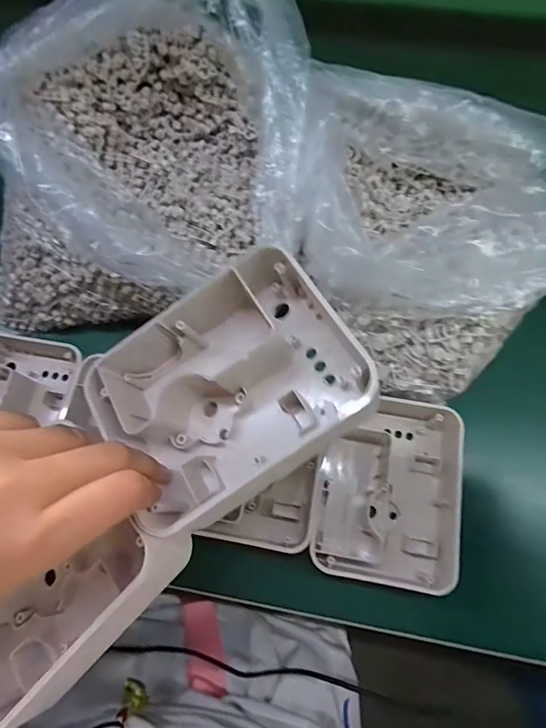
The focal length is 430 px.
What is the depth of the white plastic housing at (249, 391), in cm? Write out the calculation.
Endpoints: (135, 519), (370, 357)
Actual span ≈ 15.1 cm
Apparent span = sqrt((370 - 135)^2 + (519 - 357)^2) = 285 px
Depth = focal length * actual span / apparent span = 430 * 15.1 / 285 = 22.8 cm
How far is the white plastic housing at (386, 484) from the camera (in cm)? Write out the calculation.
Endpoints: (386, 398), (386, 586)
Actual span ≈ 14.0 cm
Apparent span = 586 - 398 = 188 px
Depth = focal length * actual span / apparent span = 430 * 14.0 / 188 = 32.0 cm
